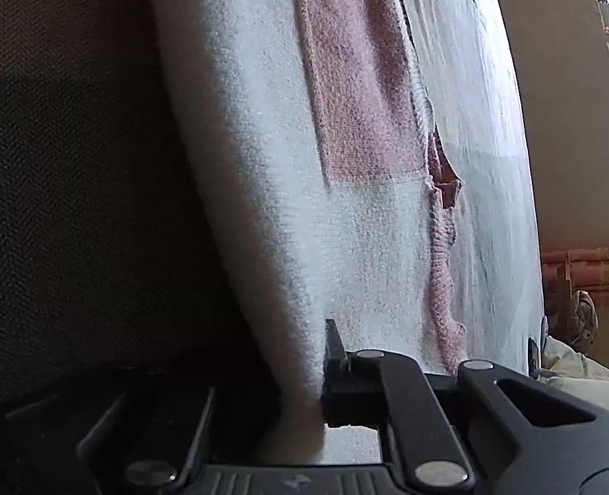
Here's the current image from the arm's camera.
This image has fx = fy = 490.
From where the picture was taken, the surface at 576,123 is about 200 cm away.
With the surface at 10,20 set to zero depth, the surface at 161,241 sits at 4 cm.
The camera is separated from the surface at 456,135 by 43 cm.
